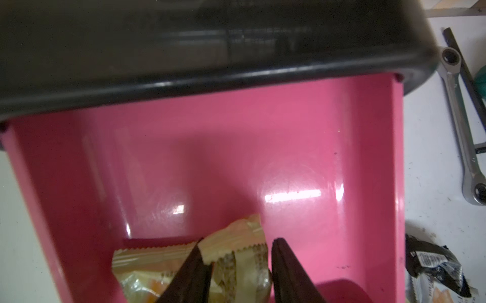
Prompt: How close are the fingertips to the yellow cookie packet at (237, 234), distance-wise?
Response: That's about 1.4 cm.

